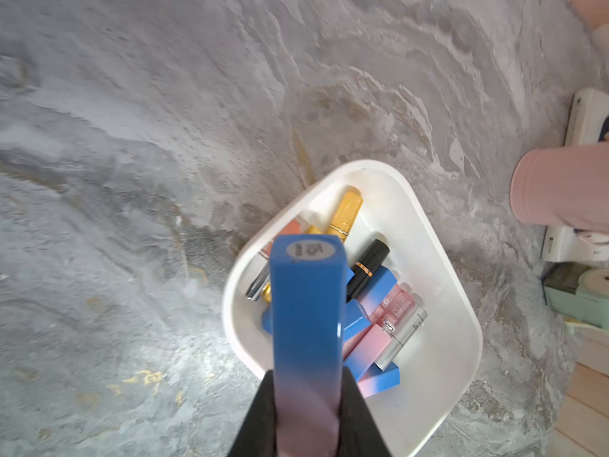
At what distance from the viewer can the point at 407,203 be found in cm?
20.2

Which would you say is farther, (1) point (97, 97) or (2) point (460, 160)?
(2) point (460, 160)

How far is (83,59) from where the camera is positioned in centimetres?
16.9

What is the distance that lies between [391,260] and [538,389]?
1.284 feet

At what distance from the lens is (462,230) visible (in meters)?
0.305

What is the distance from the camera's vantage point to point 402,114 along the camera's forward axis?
25.6 centimetres

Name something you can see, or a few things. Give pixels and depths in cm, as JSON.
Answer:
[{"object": "lipstick", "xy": [305, 301], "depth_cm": 6.4}]

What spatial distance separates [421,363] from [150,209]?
1.004 ft

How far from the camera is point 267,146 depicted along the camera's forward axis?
0.707ft

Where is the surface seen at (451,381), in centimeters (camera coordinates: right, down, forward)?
(15.1, 14.7, 25.7)

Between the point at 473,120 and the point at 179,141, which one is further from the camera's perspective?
the point at 473,120

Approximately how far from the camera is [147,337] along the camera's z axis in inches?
7.98

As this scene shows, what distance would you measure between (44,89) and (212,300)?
17.2 cm

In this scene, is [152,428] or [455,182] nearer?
[152,428]

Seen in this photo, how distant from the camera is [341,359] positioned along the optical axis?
0.070 metres

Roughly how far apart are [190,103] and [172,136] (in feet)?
0.089

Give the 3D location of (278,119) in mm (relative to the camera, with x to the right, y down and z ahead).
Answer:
(-22, -85, 216)

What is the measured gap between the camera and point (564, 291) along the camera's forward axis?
1.138 ft
